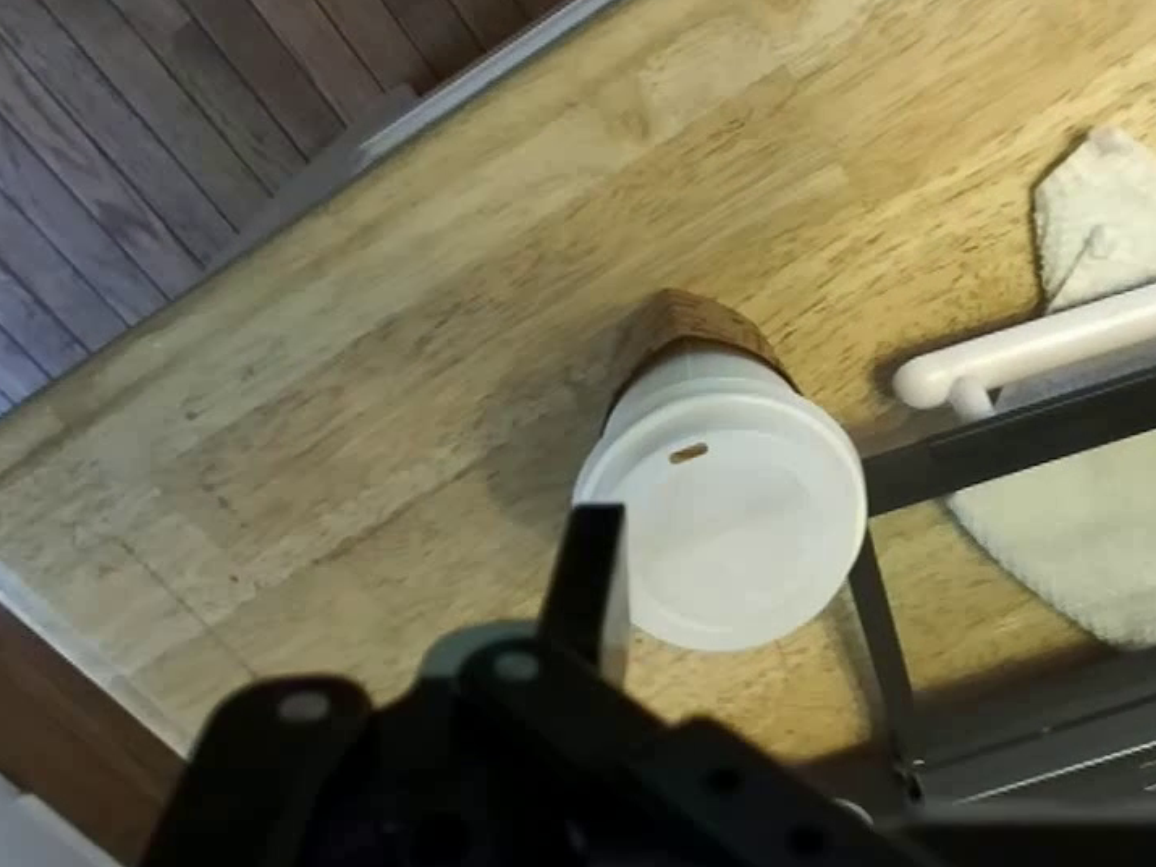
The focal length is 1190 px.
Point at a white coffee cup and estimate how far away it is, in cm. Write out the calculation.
Position in the image: (729, 468)
Endpoints: (656, 634), (787, 381)
Size in pixels = √((787 - 656)² + (634 - 381)²) = 285 px
Physical size ≈ 8.7 cm
Distance from the camera = focal length · physical size / size in pixels = 1190 · 8.7 / 285 = 36.3 cm
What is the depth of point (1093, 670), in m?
0.515
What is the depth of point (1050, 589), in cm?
49.3
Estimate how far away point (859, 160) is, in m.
0.427
